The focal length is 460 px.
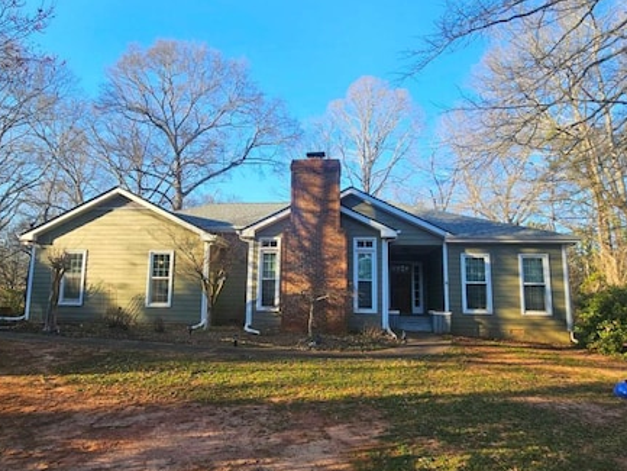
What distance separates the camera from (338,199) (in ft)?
45.1

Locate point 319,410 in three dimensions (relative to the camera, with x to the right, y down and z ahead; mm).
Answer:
(68, 2211, 5730)

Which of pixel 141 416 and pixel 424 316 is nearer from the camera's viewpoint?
pixel 141 416

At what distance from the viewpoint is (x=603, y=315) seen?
11.5 m

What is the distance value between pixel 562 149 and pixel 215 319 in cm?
1077

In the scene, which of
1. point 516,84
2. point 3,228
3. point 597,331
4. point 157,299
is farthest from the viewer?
point 3,228

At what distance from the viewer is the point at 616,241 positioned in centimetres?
2392

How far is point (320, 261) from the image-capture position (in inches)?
526

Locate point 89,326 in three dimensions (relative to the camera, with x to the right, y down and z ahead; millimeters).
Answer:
(-6312, 2579, 12712)

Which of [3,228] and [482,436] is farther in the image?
[3,228]

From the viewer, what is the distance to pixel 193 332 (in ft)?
41.2

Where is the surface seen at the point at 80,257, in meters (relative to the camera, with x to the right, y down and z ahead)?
(-7.58, 0.73, 14.76)

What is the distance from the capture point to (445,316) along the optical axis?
14305mm

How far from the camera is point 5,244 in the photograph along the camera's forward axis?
26884 millimetres

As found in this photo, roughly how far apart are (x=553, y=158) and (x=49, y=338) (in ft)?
38.2

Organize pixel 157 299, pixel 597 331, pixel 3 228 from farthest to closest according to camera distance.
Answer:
pixel 3 228 > pixel 157 299 > pixel 597 331

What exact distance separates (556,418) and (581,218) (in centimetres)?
1698

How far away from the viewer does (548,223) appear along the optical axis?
79.4 ft

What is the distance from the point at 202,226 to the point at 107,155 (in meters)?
16.5

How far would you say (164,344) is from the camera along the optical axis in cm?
1055

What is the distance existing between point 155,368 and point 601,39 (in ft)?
30.1

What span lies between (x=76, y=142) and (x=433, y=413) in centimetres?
2817

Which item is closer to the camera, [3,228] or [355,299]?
[355,299]
